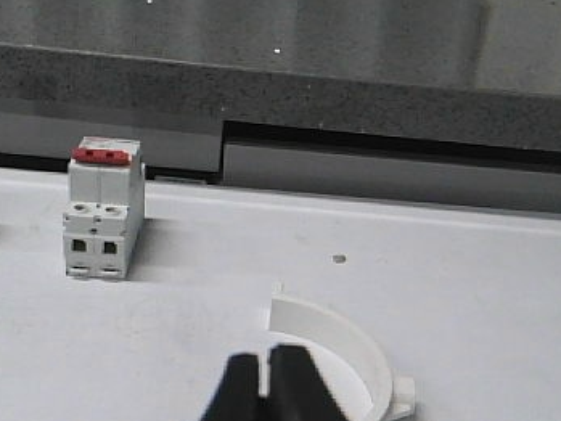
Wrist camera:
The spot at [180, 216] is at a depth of 547 mm.
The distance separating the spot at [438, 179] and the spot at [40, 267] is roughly 293 mm.
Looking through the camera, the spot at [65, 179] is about 579 mm away.
